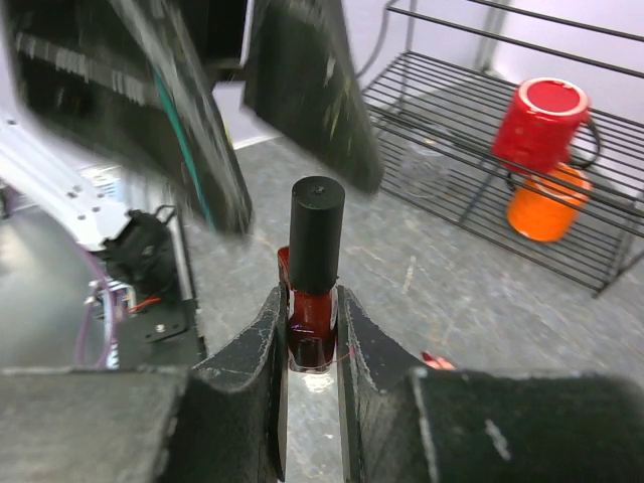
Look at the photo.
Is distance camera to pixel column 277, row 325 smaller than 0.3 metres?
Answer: Yes.
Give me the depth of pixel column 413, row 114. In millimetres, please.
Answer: 787 millimetres.
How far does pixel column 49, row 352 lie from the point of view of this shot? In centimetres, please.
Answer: 56.0 centimetres.
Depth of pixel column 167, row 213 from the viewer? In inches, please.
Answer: 26.4 inches.
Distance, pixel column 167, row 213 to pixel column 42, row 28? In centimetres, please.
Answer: 59.3 centimetres.
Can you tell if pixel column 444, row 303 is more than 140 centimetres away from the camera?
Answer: No.
